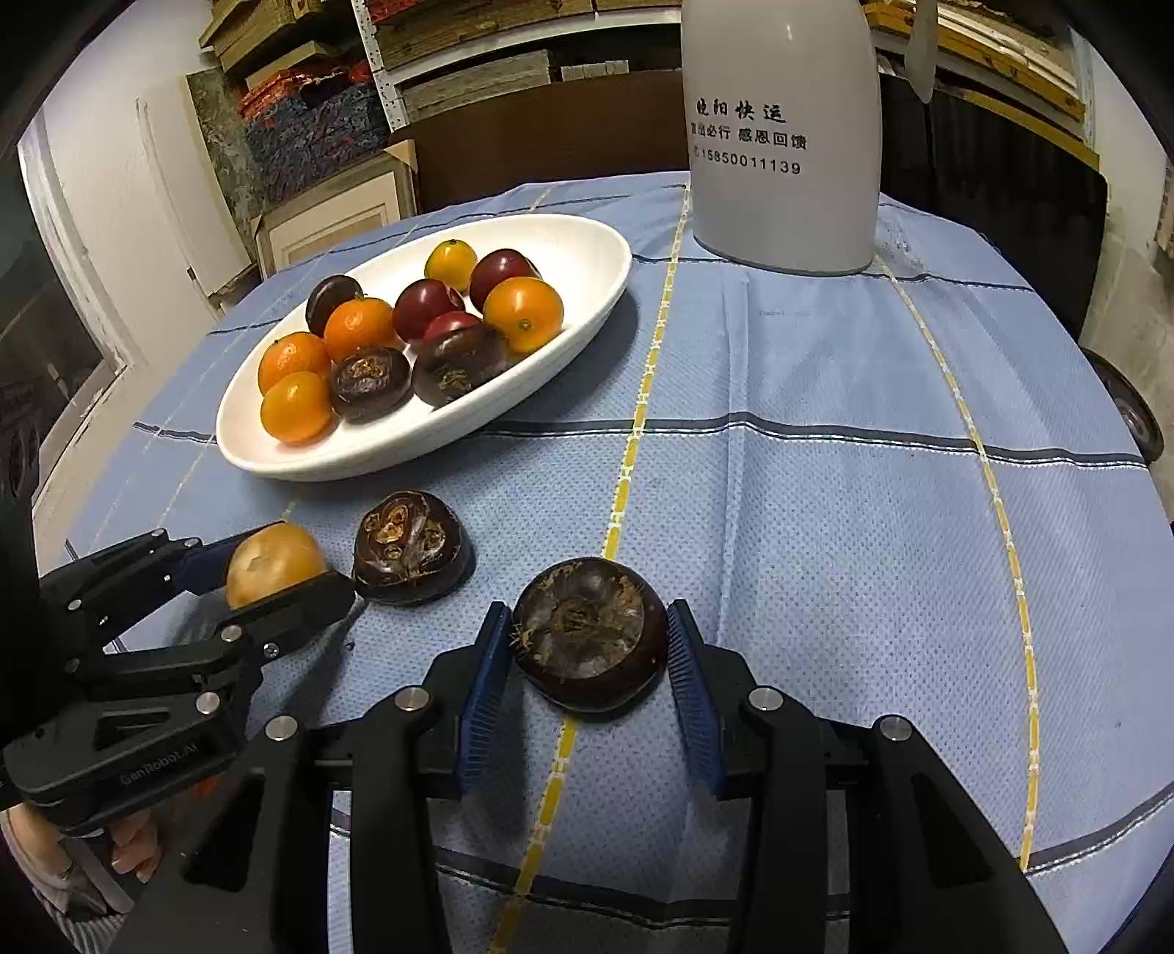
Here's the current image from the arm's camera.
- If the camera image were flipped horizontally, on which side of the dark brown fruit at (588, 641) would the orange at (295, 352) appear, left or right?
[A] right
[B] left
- [A]
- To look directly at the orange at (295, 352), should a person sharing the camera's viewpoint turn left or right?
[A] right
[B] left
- [B]
